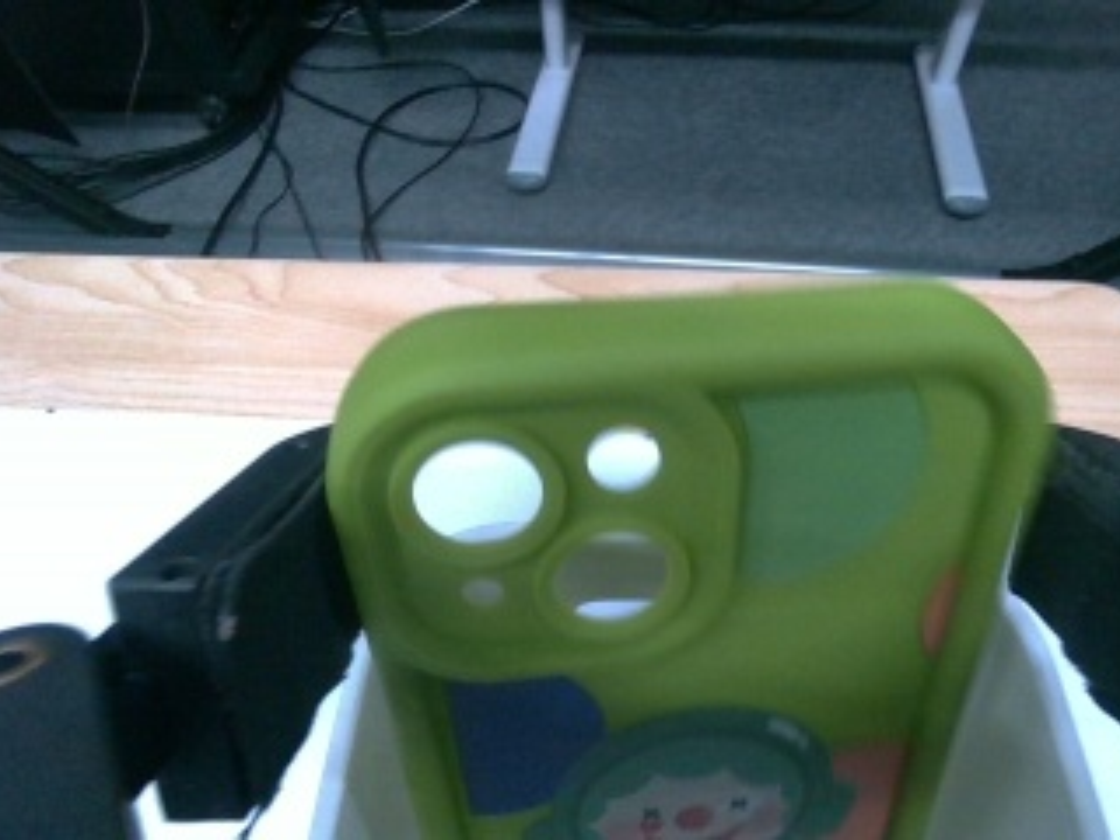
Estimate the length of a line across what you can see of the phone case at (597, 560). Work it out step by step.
Real size ≈ 6.9 cm
Opposite edges: (348, 560), (1002, 560)
Size in the image = 1002 − 348 = 654 px
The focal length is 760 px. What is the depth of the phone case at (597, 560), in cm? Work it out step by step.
Depth = focal length × real size / size in the image = 760 × 6.9 / 654 = 8.0 cm
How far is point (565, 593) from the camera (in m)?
0.080
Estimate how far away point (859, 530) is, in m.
0.079
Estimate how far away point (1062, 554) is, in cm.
8.4
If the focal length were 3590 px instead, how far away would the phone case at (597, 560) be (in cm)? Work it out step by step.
Depth = focal length × real size / size in the image = 3590 × 6.9 / 654 = 37.9 cm
